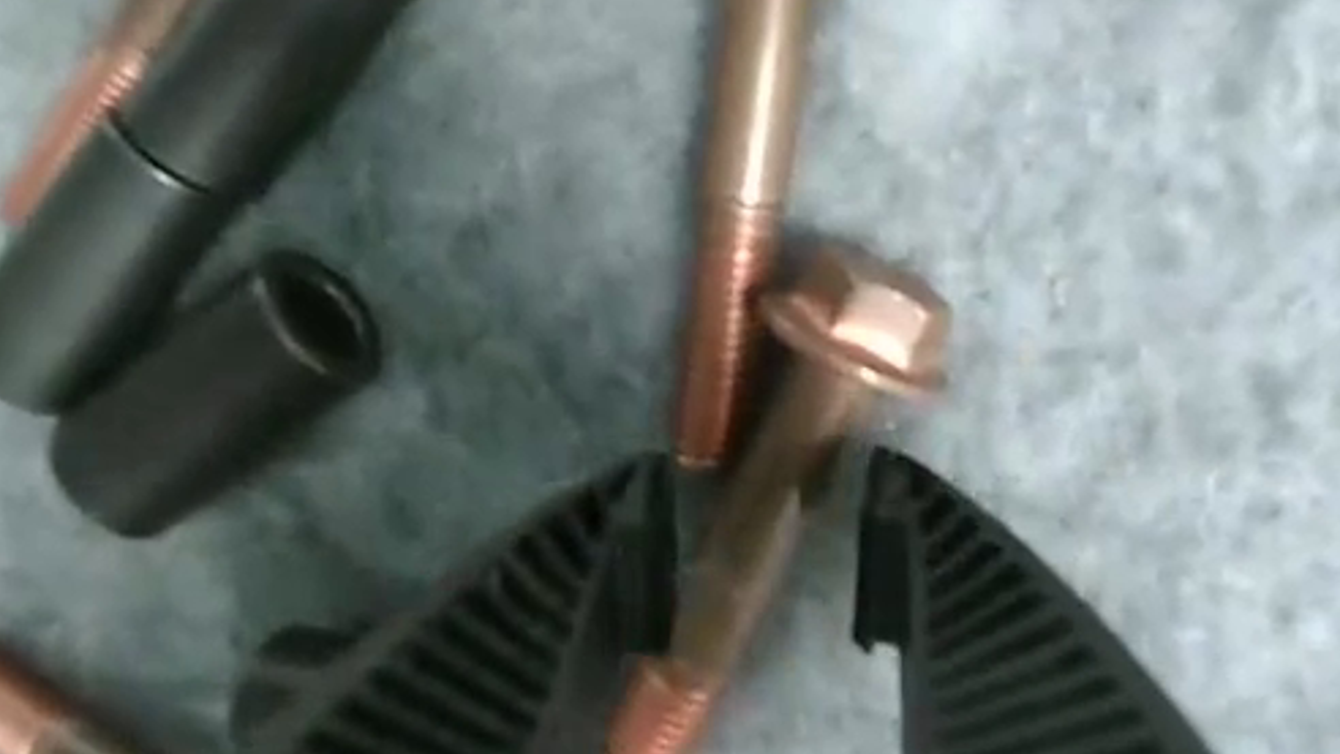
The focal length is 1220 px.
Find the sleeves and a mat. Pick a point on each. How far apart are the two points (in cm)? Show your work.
Sleeves: pixel (213, 396), depth ≈ 12.9 cm
Mat: pixel (1281, 153), depth ≈ 11.8 cm
Gap across the image ≈ 11.0 cm
Depth gap = 12.9 - 11.8 = 1.1 cm
Total distance = sqrt(gap across the image^2 + depth gap^2) = sqrt(11.0^2 + 1.1^2) = 11.1 cm
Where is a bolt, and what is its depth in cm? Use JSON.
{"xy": [851, 328], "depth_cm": 11.7}
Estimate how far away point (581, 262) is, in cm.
13.6
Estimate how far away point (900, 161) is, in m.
0.126
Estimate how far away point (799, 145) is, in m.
0.129
